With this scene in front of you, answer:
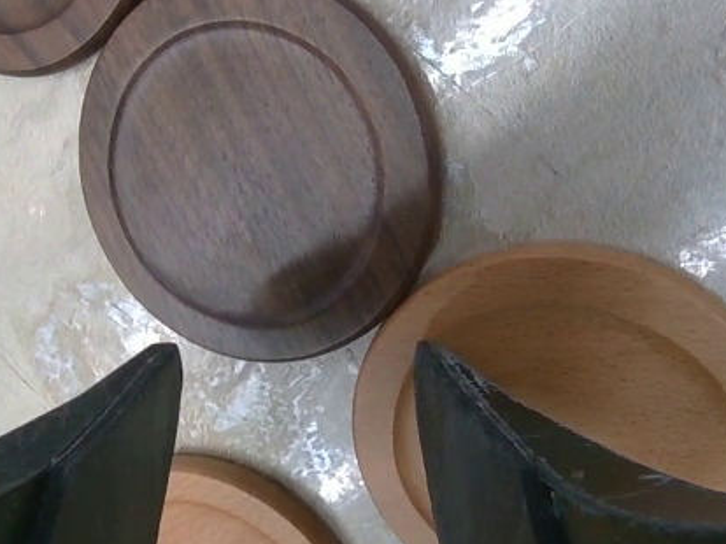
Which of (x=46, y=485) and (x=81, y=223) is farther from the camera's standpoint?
(x=81, y=223)

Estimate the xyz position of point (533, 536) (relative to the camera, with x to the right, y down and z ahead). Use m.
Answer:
(0.018, 0.028, 0.076)

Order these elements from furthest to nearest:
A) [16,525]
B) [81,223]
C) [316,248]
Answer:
[81,223] → [316,248] → [16,525]

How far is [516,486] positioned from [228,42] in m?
0.109

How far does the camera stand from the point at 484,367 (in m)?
0.150

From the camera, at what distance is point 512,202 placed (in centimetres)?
14.5

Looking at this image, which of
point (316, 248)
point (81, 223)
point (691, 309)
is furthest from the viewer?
point (81, 223)

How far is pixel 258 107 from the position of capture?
14.9cm

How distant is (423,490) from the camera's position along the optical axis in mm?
166

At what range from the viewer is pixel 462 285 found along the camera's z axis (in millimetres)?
145

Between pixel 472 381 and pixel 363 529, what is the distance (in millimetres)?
79

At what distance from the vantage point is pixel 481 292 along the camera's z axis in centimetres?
14.4

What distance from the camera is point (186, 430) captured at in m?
0.189

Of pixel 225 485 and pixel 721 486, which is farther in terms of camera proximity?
pixel 225 485

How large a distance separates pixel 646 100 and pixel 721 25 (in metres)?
0.017

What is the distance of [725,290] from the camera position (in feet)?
0.451

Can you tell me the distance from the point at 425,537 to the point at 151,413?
3.17 inches

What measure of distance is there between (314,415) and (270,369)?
16 mm

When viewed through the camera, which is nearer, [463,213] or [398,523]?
[463,213]

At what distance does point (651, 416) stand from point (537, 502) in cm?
7.7

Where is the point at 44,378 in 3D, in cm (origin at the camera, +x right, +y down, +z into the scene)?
(-9.6, 3.2, 20.0)

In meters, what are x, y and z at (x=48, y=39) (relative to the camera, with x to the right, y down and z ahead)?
(-0.076, -0.056, 0.160)

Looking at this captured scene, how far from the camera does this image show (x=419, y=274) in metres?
0.151
